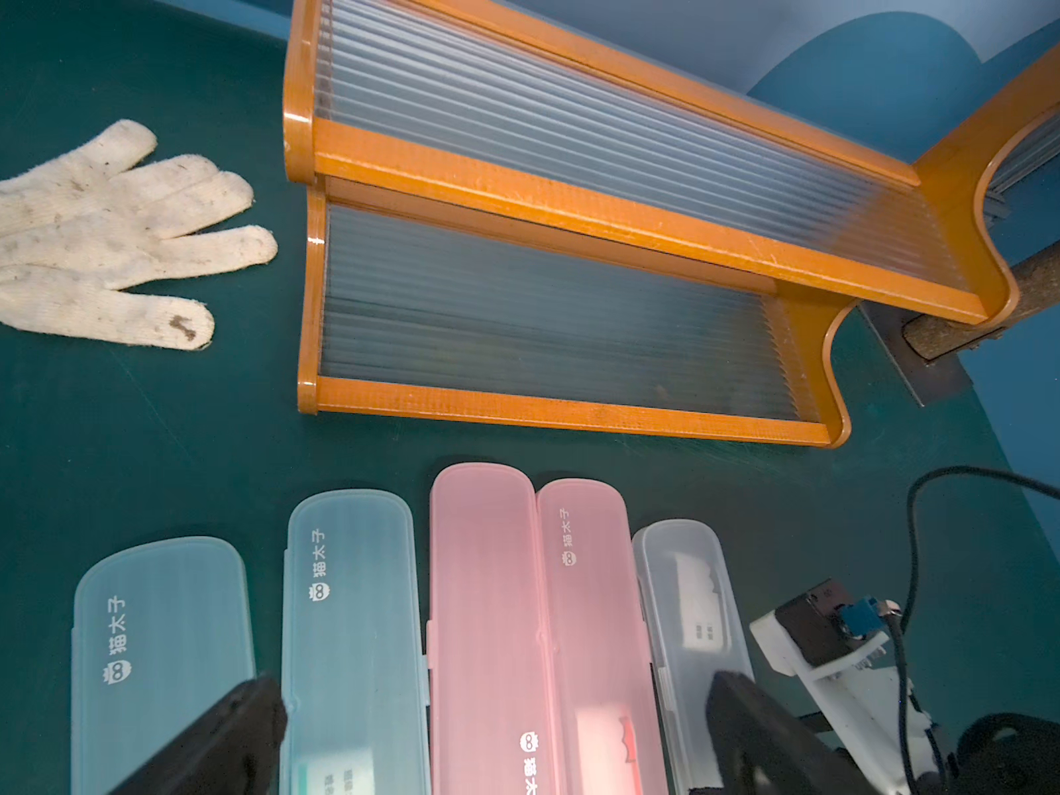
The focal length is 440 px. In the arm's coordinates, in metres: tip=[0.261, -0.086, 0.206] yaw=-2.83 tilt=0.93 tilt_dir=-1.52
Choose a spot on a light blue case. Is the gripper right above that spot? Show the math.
Light blue case: at (355, 666)
Going straight down, the gripper lands at: (391, 653)
Offset right in the picture ≈ -0.019 m
Offset up in the picture ≈ -0.006 m
Picture right, in the arm's axes = (cos(yaw), sin(yaw)) = (cos(-2.83), sin(-2.83)) = (-0.952, -0.307)
Picture up, in the arm's axes = (-sin(yaw), cos(yaw)) = (0.307, -0.952)
Move = offset right × picture right + offset up × picture up = -0.019 × (-0.952, -0.307) + (-0.006) × (0.307, -0.952) = (0.016, 0.012) m
Target = tip + move = (0.261, -0.086) + (0.016, 0.012) = (0.277, -0.074) m
Distance to move = √(0.016² + 0.012²) = 0.02000 m
Lined up (within 0.02 m)? 0.02000 ≥ 0.02, so no
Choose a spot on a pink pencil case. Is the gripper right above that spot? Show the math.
Pink pencil case: at (545, 719)
Going straight down, the gripper lands at: (391, 653)
Offset right in the picture ≈ 0.095 m
Offset up in the picture ≈ -0.035 m
Picture right, in the arm's axes = (cos(yaw), sin(yaw)) = (cos(-2.83), sin(-2.83)) = (-0.952, -0.307)
Picture up, in the arm's axes = (-sin(yaw), cos(yaw)) = (0.307, -0.952)
Move = offset right × picture right + offset up × picture up = 0.095 × (-0.952, -0.307) + (-0.035) × (0.307, -0.952) = (-0.101, 0.004) m
Target = tip + move = (0.261, -0.086) + (-0.101, 0.004) = (0.160, -0.082) m
Distance to move = √((-0.101)² + 0.004²) = 0.101 m
Lined up (within 0.02 m)? 0.101 ≥ 0.02, so no
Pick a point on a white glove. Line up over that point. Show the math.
White glove: at (33, 255)
Going straight down, the gripper lands at: (391, 653)
Offset right in the picture ≈ -0.231 m
Offset up in the picture ≈ 0.206 m
Picture right, in the arm's axes = (cos(yaw), sin(yaw)) = (cos(-2.83), sin(-2.83)) = (-0.952, -0.307)
Picture up, in the arm's axes = (-sin(yaw), cos(yaw)) = (0.307, -0.952)
Move = offset right × picture right + offset up × picture up = -0.231 × (-0.952, -0.307) + 0.206 × (0.307, -0.952) = (0.283, -0.125) m
Target = tip + move = (0.261, -0.086) + (0.283, -0.125) = (0.544, -0.211) m
Distance to move = √(0.283² + (-0.125)²) = 0.309 m
Lined up to begin with (within 0.02 m)? 0.309 ≥ 0.02, so no
